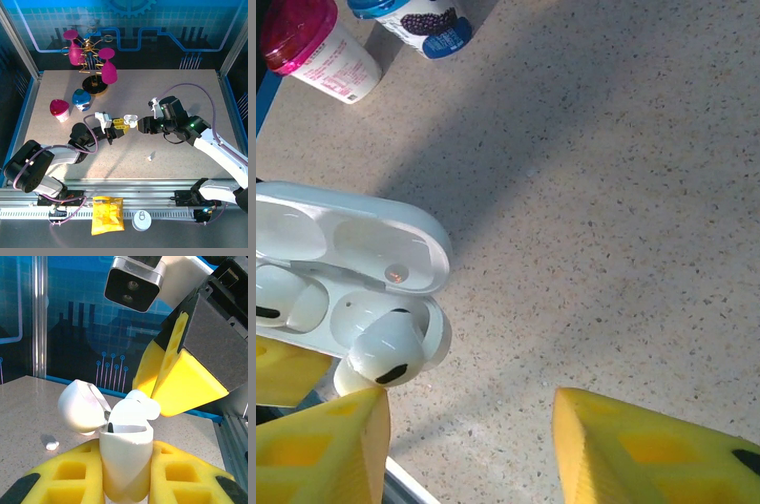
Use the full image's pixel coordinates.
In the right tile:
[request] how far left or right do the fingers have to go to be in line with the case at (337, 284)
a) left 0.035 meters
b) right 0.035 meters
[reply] a
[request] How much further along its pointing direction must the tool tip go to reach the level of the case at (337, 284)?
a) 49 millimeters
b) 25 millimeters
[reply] b
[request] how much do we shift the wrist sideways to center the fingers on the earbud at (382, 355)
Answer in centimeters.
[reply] Left 2.0 centimeters
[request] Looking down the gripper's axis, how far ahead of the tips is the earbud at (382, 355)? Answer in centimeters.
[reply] 0.5 centimeters
